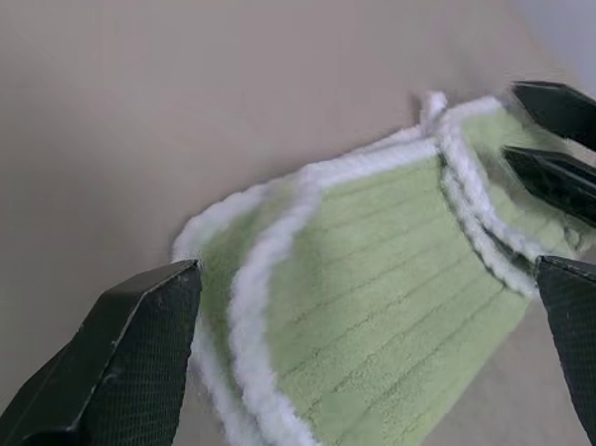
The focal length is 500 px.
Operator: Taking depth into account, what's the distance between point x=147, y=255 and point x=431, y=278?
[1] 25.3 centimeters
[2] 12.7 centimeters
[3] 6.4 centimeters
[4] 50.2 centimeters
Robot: 2
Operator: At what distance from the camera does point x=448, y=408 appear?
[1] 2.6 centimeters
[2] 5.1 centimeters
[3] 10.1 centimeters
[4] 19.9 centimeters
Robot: 4
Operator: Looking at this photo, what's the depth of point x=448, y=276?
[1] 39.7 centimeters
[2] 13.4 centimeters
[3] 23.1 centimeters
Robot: 3
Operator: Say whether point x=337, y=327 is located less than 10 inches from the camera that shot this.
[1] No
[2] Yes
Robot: 2
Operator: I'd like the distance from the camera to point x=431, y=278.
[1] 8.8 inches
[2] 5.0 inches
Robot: 1
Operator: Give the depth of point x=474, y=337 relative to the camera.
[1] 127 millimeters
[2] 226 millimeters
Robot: 2
